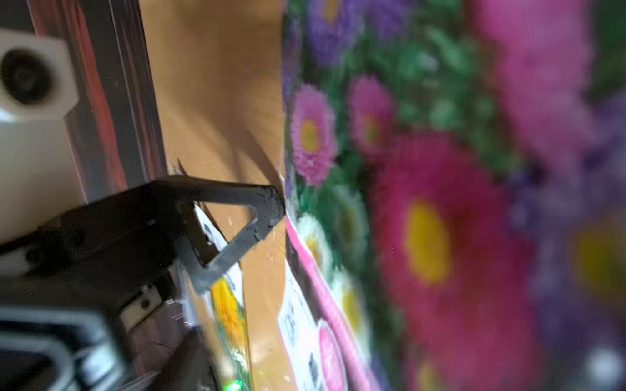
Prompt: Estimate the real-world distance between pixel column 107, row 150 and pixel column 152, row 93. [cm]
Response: about 13.2 centimeters

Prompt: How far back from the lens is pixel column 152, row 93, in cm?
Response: about 53.4 centimeters

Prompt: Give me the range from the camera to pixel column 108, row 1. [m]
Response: about 0.443 meters

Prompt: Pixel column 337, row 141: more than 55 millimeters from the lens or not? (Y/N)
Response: Y

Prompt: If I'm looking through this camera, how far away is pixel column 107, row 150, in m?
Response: about 0.531 meters

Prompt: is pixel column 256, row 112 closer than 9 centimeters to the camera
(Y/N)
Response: N

